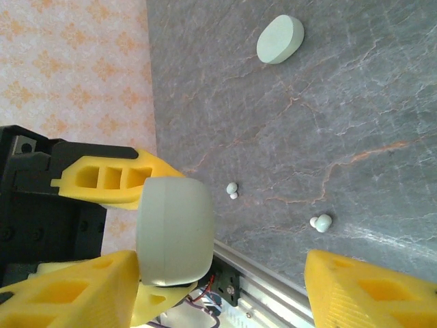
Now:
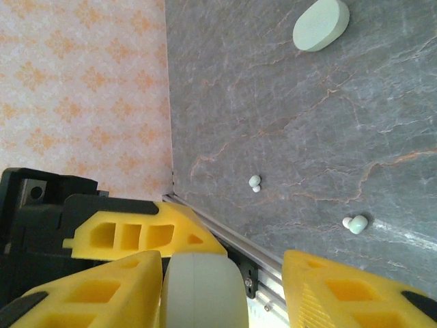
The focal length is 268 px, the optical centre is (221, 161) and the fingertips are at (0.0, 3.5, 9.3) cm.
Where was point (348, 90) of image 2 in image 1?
[308, 97]
